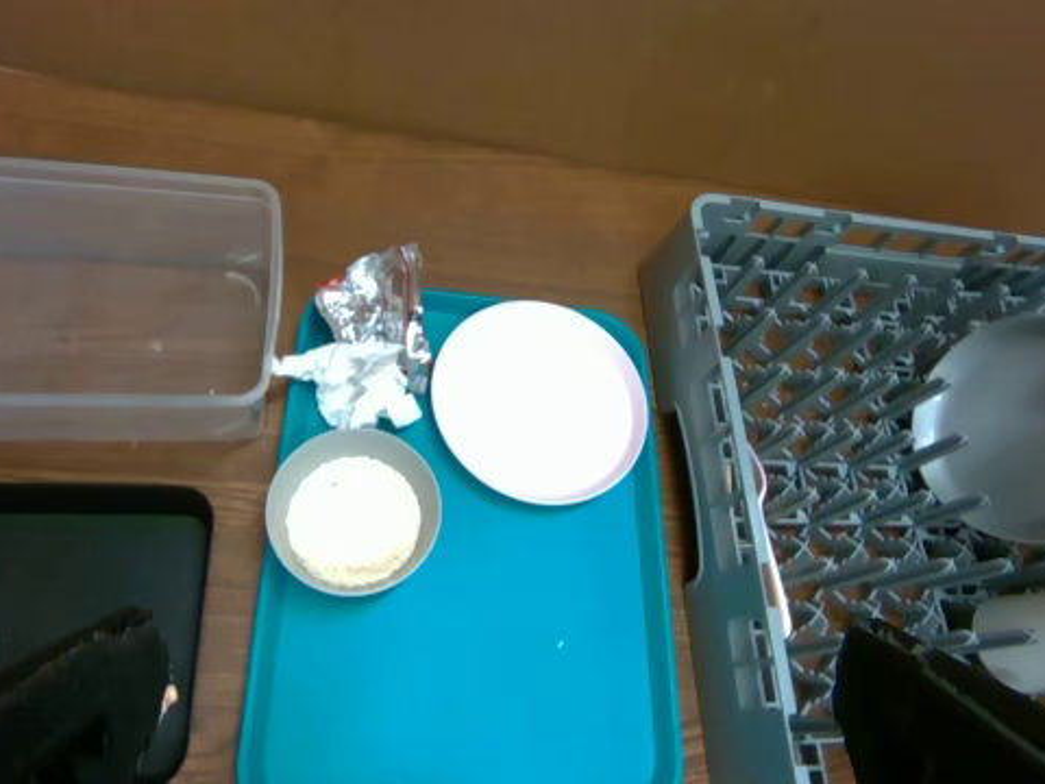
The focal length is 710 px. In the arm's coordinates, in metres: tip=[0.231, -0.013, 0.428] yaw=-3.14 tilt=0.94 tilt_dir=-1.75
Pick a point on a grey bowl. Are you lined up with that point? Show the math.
Grey bowl: pixel (334, 445)
Spot straight below the gripper: (345, 723)
Offset right in the image ≈ -0.029 m
Offset up in the image ≈ 0.186 m
Image right, in the arm's axes = (cos(yaw), sin(yaw)) = (cos(-3.14), sin(-3.14)) = (-1.000, -0.002)
Image up, in the arm's axes = (-sin(yaw), cos(yaw)) = (0.002, -1.000)
Move = offset right · image right + offset up · image up = -0.029 · (-1.000, -0.002) + 0.186 · (0.002, -1.000) = (0.029, -0.186) m
Target = tip + move = (0.231, -0.013) + (0.029, -0.186) = (0.260, -0.199) m
Length of the move = √(0.029² + (-0.186)²) = 0.188 m
Lined up (within 0.02 m)? 0.188 ≥ 0.02, so no
